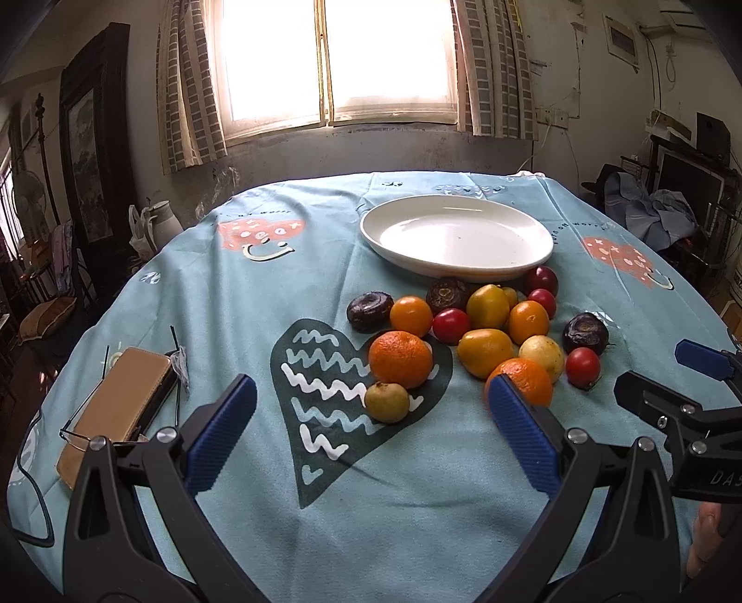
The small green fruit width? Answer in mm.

approx. 28 millimeters

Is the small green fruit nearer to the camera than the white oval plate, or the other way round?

the small green fruit

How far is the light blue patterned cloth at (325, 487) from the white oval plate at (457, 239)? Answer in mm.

approx. 335 millimeters

